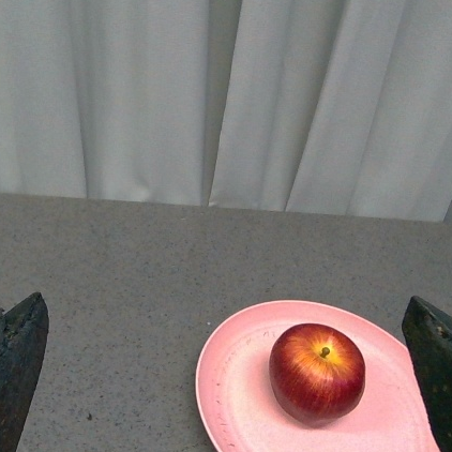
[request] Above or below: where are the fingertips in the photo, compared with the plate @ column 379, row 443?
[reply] above
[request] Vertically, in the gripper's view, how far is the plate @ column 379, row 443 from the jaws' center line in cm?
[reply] down 27.1
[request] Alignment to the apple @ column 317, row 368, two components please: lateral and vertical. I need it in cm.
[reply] right 9.9, then down 20.2
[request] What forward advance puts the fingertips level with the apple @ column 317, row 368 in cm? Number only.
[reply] 16.4
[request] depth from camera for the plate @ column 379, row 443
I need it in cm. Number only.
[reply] 36.1
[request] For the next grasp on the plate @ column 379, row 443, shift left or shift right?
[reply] right
